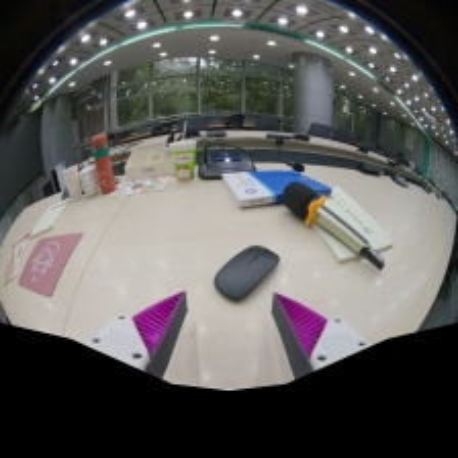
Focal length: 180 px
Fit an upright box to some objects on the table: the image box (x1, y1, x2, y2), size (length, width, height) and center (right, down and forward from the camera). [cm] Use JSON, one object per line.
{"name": "black computer mouse", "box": [215, 245, 280, 301], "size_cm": [10.2, 5.2, 2.0], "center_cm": [2.6, 6.3, 25.7]}

